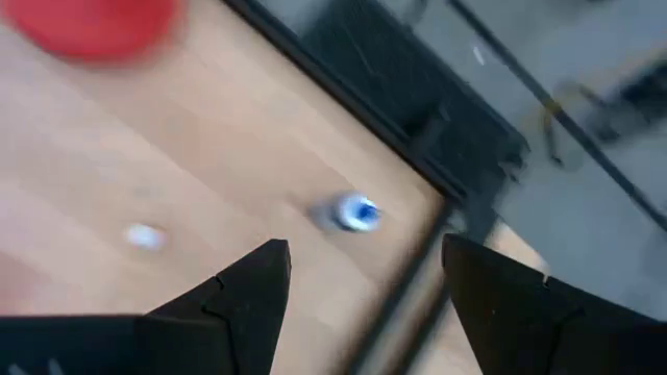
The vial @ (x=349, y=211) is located 20 cm from the end effector's fingertips.
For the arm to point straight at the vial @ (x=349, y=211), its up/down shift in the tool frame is 7 cm down.
